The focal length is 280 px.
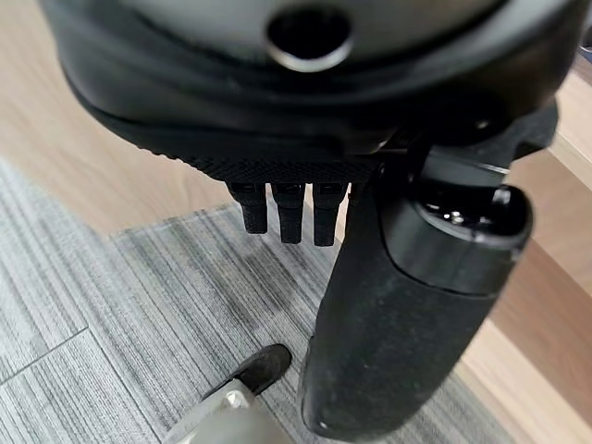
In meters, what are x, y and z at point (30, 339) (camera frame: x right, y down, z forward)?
(-0.528, 0.201, 0.527)

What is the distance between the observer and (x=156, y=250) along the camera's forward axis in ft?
1.96

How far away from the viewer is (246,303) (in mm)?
577

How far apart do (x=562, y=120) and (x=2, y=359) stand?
89.5cm

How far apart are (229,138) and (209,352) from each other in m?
0.57

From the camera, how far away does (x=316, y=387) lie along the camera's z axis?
9.3 centimetres

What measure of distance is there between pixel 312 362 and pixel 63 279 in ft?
2.24

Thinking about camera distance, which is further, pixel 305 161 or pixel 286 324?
pixel 286 324

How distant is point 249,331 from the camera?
561mm

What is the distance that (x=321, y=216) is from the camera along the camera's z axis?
15.7 centimetres

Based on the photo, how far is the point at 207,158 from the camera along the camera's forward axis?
7.0 centimetres

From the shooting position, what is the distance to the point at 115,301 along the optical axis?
1.838 ft

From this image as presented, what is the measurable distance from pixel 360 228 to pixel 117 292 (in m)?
0.65

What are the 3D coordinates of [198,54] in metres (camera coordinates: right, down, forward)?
(-0.018, -0.029, 0.045)

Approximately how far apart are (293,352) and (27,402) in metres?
0.49

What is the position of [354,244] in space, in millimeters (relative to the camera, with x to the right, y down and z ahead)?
(12, 3, 73)

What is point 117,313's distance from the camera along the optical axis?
55.3 cm

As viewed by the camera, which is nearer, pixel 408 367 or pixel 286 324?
pixel 408 367

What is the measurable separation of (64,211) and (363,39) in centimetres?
78.2

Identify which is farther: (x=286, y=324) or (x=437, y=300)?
(x=286, y=324)

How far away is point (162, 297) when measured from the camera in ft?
1.87
